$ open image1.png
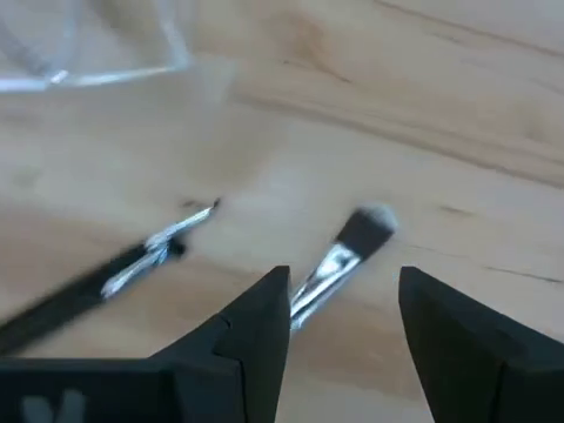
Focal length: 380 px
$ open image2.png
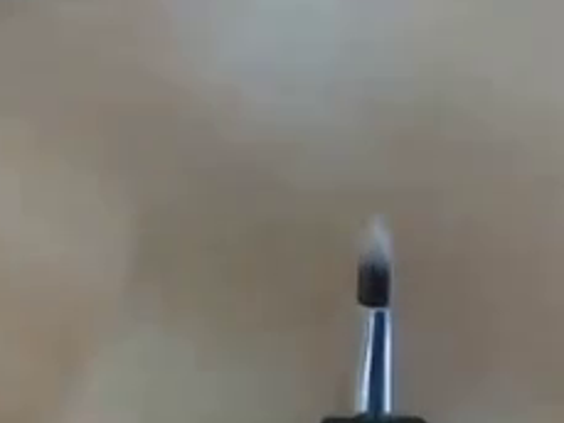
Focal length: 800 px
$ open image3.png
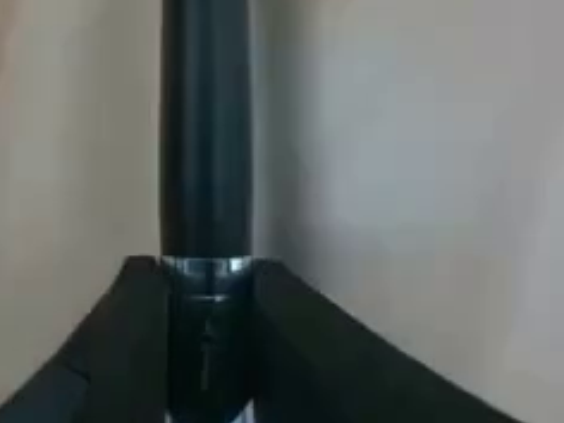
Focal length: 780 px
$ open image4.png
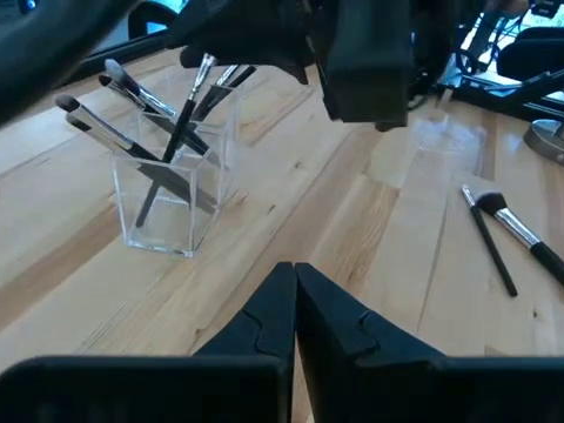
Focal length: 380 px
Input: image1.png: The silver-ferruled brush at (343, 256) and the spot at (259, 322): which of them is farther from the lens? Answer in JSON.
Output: {"answer": "silver-ferruled brush at (343, 256)"}
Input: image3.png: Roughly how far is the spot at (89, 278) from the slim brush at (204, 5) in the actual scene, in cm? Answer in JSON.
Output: {"answer_cm": 4.7}
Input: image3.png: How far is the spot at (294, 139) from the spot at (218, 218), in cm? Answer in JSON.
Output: {"answer_cm": 3.4}
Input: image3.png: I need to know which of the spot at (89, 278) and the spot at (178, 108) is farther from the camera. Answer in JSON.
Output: {"answer": "spot at (89, 278)"}
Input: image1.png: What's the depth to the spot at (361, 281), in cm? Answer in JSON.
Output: {"answer_cm": 16.9}
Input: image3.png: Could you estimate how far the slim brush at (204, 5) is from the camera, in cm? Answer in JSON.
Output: {"answer_cm": 9.7}
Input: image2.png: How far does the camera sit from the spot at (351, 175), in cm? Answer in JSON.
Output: {"answer_cm": 11.8}
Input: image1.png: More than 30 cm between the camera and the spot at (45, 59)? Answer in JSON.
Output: {"answer": false}
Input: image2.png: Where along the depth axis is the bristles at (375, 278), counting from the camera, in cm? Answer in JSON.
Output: {"answer_cm": 11.7}
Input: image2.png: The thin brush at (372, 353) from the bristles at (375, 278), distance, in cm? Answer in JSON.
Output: {"answer_cm": 1.1}
